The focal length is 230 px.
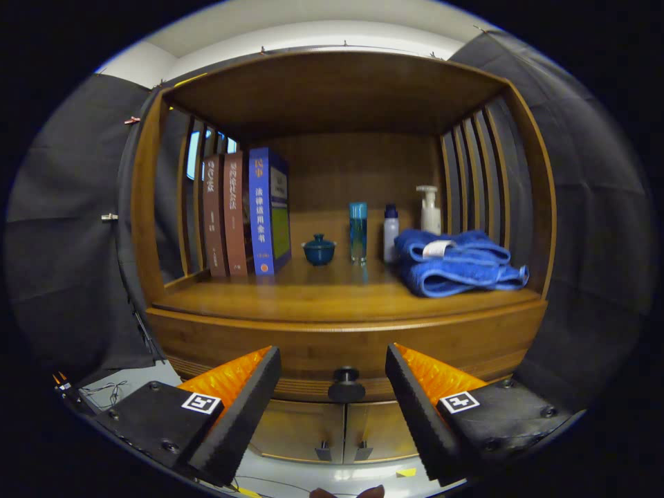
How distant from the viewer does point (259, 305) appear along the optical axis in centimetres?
25.5

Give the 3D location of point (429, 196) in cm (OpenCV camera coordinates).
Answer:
(20.4, -12.8, 43.7)

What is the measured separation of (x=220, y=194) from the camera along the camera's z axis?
367 millimetres

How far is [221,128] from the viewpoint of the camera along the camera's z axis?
0.395 meters

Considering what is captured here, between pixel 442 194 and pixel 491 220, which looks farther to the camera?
pixel 442 194

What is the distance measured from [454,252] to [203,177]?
1.445 feet

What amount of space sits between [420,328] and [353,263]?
276 mm

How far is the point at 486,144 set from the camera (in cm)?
31.0

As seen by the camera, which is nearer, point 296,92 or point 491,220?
point 296,92

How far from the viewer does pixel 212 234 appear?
0.376 metres

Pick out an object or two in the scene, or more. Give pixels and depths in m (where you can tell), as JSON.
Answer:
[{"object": "white pump bottle", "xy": [429, 209], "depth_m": 0.440}, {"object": "counter", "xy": [329, 294], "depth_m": 0.292}, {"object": "tall clear blue bottle", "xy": [358, 232]}, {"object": "small dark teal lidded cup", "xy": [319, 250], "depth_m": 0.439}, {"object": "dark cap", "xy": [391, 211], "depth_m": 0.445}]

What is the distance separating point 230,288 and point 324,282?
0.479 feet

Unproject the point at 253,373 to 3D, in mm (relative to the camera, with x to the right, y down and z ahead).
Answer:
(-45, 79, 104)

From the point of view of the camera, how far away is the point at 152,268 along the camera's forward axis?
0.783ft

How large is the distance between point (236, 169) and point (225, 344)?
0.330 metres

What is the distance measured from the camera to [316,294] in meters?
0.290

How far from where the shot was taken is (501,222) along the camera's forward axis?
295mm

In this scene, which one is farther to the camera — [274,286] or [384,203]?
[384,203]
